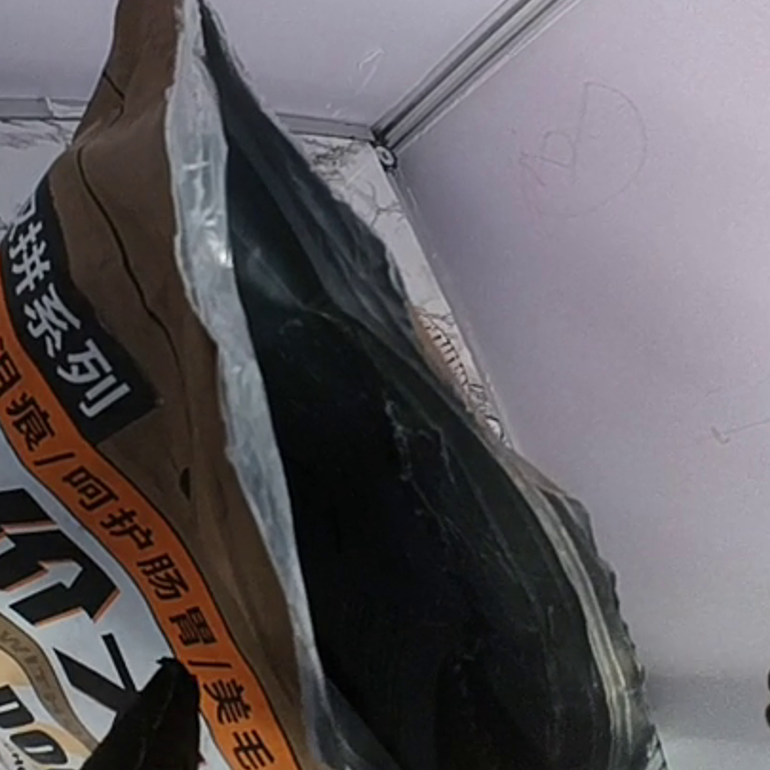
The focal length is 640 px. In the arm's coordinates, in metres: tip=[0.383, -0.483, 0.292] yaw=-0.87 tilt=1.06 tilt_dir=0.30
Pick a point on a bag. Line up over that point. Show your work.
Bag: pixel (94, 548)
Where the gripper would land: (27, 666)
Error right in the image ≈ -0.029 m (measured parallel to the ground, though from here the point appears right of the landing spot)
Error up in the image ≈ 0.027 m
Image right, in the arm's axes = (cos(yaw), sin(yaw)) = (cos(-0.87), sin(-0.87)) = (0.645, -0.764)
Image up, in the arm's axes = (-sin(yaw), cos(yaw)) = (0.764, 0.645)
Move = error right × image right + error up × image up = -0.029 × (0.645, -0.764) + 0.027 × (0.764, 0.645) = (0.002, 0.040) m
Target = tip + move = (0.383, -0.483) + (0.002, 0.040) = (0.385, -0.443) m
Length of the move = √(0.002² + 0.040²) = 0.040 m
Lined up to begin with (within 0.02 m)? 0.040 ≥ 0.02, so no
